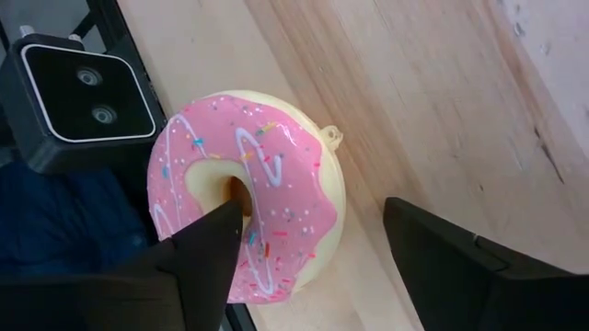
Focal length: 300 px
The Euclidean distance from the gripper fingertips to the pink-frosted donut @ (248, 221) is 3 cm.
